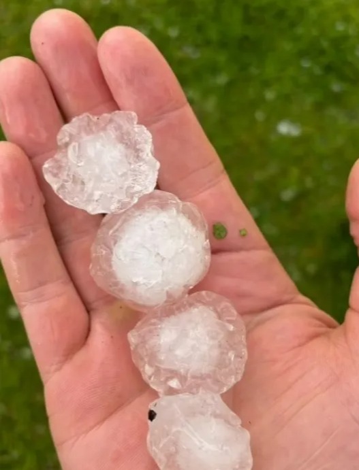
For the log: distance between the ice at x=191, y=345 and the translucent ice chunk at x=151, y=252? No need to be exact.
approx. 3 cm
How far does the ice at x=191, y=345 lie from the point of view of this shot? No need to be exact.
approx. 28 cm
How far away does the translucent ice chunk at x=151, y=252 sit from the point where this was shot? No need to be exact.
approx. 28 cm
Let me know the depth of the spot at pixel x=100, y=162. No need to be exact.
approx. 28 cm
